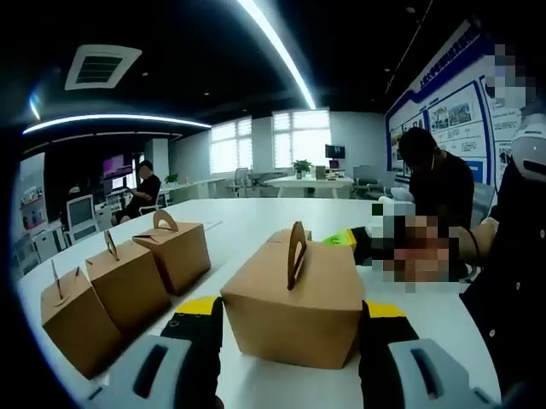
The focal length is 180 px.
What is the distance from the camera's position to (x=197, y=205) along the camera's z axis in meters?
0.893

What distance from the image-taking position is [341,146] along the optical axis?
4199 mm

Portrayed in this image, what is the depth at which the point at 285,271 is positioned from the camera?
136mm

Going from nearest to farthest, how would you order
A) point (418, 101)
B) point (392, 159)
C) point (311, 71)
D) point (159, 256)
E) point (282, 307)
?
point (282, 307) → point (159, 256) → point (418, 101) → point (311, 71) → point (392, 159)

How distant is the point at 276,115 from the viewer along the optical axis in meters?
4.407

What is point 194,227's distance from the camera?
0.851ft

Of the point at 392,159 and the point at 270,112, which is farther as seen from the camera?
the point at 270,112

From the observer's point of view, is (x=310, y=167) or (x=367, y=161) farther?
(x=367, y=161)

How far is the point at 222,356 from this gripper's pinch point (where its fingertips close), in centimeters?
10.3

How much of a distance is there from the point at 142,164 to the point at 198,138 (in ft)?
12.466

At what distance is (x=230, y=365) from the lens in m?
0.121

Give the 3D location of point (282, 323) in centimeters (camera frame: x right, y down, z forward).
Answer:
(-0.2, 6.9, 10.6)

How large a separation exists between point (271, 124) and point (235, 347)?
512.3 centimetres

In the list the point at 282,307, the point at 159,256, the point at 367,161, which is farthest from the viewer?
the point at 367,161

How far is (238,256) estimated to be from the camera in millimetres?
337

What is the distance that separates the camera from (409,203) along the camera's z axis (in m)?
0.217

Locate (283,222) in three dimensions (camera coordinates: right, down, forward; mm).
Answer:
(-8, 11, 538)

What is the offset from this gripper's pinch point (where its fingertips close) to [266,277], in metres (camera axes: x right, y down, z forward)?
(-0.012, -0.007, 0.004)

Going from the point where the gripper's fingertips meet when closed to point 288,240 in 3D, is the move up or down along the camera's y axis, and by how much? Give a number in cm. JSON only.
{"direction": "up", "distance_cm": 2.8}

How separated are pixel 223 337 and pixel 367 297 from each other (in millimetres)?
183

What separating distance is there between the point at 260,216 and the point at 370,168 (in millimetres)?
4238

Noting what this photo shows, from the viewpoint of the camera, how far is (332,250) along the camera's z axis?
0.542 feet

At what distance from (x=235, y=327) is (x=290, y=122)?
5060mm

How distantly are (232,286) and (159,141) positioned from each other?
21.886 ft

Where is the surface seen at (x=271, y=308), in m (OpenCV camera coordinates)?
(-0.009, 0.056, 0.104)

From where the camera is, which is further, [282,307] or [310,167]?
[310,167]

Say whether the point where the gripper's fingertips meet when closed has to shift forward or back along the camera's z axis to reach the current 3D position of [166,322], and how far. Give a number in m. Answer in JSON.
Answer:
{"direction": "forward", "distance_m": 0.036}
